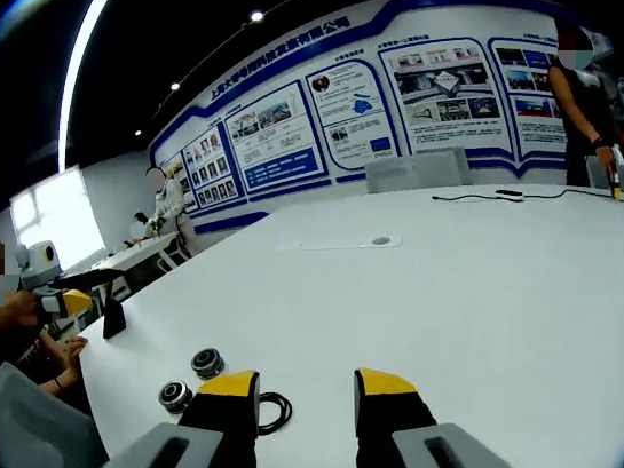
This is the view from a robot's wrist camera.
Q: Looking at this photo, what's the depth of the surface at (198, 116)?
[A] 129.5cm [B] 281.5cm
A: B
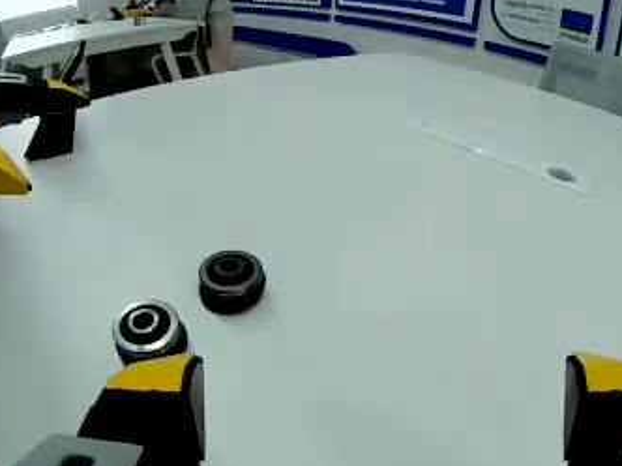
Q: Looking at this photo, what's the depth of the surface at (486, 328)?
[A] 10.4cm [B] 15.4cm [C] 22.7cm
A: C
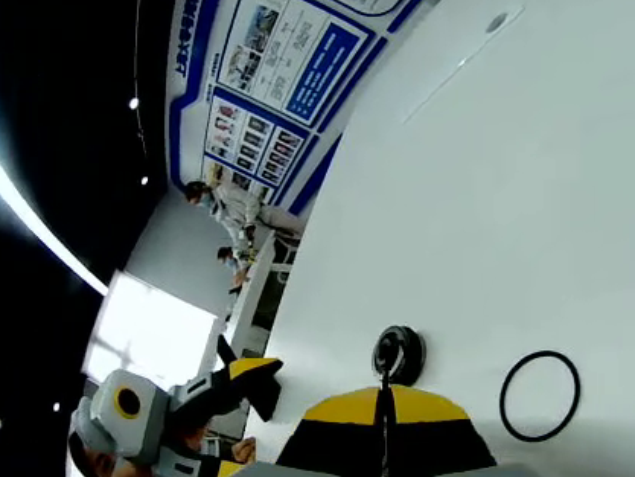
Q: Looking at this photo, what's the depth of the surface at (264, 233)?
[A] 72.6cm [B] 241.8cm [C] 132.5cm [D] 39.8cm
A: B
